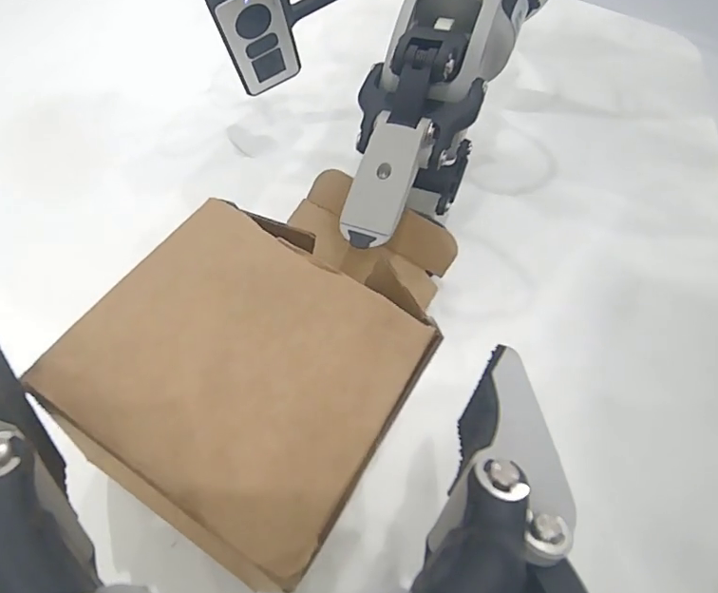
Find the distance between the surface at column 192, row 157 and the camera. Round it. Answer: It's roughly 27 cm from the lens.
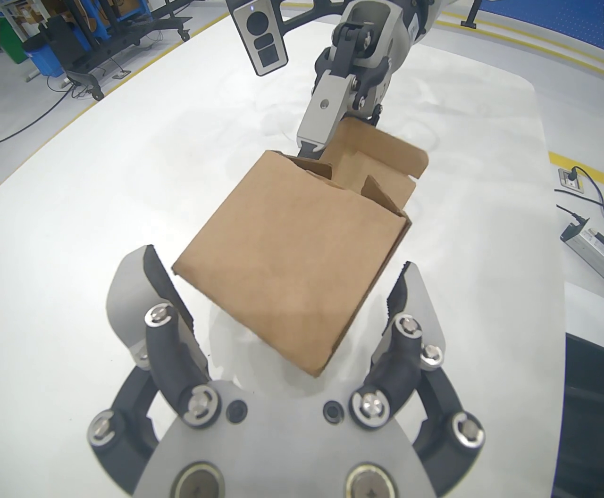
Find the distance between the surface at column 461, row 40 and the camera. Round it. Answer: It's roughly 171 cm from the lens.
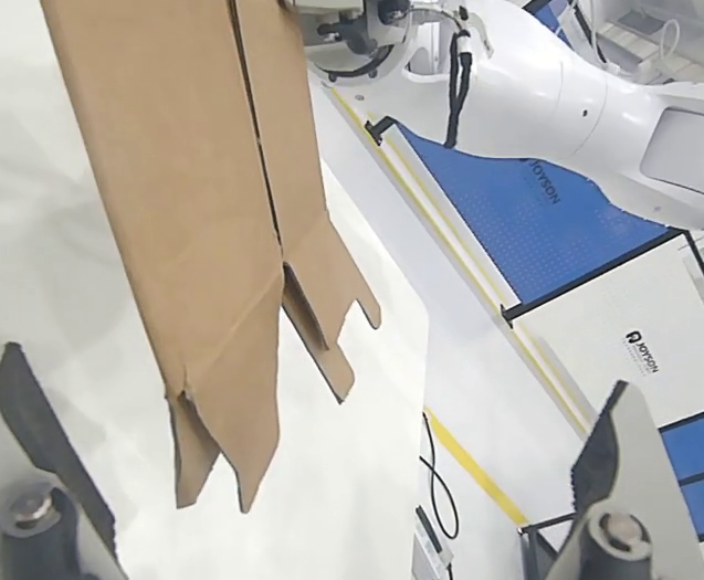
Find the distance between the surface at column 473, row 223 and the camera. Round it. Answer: It's roughly 340 cm from the lens.
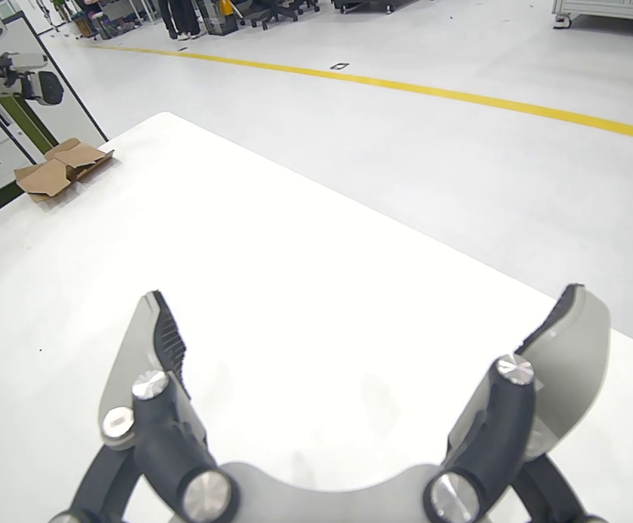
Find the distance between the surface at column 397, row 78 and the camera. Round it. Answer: It's roughly 216 cm from the lens.
